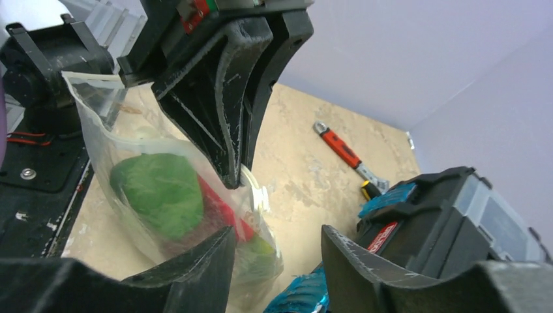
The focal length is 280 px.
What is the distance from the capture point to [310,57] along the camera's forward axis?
641 millimetres

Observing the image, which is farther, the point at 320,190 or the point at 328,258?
the point at 320,190

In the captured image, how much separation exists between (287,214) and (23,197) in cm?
34.6

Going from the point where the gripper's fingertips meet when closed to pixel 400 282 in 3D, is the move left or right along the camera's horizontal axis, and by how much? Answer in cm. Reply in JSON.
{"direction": "right", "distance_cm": 2.9}

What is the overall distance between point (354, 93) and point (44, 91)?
0.627m

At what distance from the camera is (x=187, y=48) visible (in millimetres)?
126

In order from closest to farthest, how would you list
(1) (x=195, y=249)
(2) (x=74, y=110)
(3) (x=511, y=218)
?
(1) (x=195, y=249) → (2) (x=74, y=110) → (3) (x=511, y=218)

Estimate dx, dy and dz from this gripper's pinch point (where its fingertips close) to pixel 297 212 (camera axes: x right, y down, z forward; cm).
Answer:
(2.9, 5.5, 34.3)

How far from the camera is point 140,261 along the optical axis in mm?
340

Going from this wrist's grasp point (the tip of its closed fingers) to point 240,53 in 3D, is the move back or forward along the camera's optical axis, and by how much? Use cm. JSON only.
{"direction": "back", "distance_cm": 2.8}

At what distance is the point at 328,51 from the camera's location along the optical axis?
62.9 centimetres

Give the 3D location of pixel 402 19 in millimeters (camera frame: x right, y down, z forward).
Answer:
(250, -290, 578)

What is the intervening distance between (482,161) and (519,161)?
0.071m

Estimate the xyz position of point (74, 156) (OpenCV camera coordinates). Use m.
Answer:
(-0.268, -0.005, 0.361)

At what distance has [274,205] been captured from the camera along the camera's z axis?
476 millimetres

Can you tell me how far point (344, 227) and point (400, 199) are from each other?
14.8 centimetres

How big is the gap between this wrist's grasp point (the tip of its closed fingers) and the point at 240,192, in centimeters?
6.8

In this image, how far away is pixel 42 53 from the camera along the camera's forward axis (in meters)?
0.265

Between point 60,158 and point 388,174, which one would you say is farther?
point 388,174

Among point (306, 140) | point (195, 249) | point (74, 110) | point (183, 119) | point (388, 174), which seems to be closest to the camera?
point (195, 249)

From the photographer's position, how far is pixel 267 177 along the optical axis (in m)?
0.500

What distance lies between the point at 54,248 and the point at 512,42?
90.8 cm

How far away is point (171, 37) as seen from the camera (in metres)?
0.129

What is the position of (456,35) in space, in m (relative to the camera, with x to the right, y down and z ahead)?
(0.381, -0.272, 0.611)

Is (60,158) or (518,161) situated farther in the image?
(518,161)

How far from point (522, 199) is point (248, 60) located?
0.666 m

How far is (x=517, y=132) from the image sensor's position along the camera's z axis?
0.594 metres
